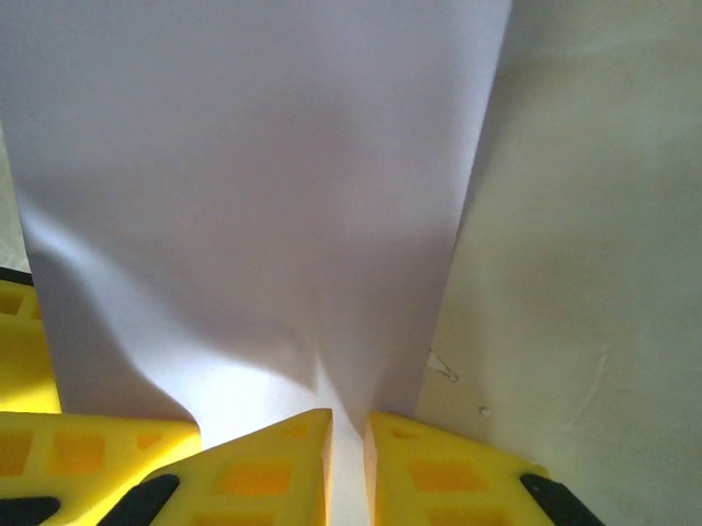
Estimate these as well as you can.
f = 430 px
Depth of point (363, 359) from the viewer?
A. 62 mm
B. 88 mm

B. 88 mm

Which lies at the greater depth: point (255, 140) or point (456, 122)?
A. point (255, 140)
B. point (456, 122)

A. point (255, 140)

Can you estimate how far point (133, 296) is from point (337, 350)?
A. 59 mm
B. 8 mm
C. 30 mm
D. 16 mm

A. 59 mm

Which is farther from the spot the photo was taken from, point (608, 140) or point (229, 392)?
A. point (608, 140)
B. point (229, 392)

B. point (229, 392)

Give the depth of point (133, 296) relative to the camera.
A. 112 mm
B. 590 mm
C. 195 mm
D. 339 mm

A. 112 mm

